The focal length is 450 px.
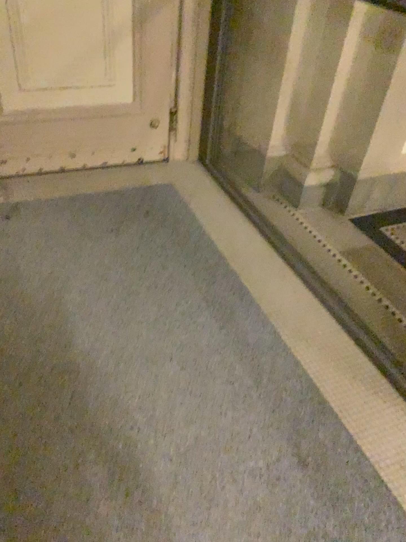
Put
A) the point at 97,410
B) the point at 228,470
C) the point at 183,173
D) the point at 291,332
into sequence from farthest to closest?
the point at 183,173, the point at 291,332, the point at 97,410, the point at 228,470

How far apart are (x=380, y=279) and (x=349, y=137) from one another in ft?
2.97

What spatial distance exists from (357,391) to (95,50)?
2.06 meters

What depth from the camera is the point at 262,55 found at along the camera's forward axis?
2.44 m

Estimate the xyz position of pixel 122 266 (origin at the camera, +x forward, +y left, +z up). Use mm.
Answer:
(2043, 363, -7)

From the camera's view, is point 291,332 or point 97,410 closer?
point 97,410

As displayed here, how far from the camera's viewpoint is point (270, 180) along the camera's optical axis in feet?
8.60

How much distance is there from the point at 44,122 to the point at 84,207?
1.72 ft

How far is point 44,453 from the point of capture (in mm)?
1338

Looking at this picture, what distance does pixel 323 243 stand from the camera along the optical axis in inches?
90.5

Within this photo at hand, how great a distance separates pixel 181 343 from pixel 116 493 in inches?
23.5

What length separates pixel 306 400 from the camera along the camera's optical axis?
1.56 metres

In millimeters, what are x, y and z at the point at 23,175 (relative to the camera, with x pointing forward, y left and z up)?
(2570, 1026, 513)

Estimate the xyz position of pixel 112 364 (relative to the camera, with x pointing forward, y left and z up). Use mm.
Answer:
(1615, 325, -356)

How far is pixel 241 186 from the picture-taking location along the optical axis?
9.01 ft

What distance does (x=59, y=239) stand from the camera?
7.11 ft

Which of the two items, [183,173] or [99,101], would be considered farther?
[183,173]

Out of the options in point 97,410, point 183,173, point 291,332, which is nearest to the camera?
point 97,410

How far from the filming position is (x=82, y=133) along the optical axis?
8.43ft

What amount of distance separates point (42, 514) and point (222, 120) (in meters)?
2.29

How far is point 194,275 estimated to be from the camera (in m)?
2.04

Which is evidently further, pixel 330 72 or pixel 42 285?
pixel 330 72

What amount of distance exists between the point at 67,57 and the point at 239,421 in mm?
1969
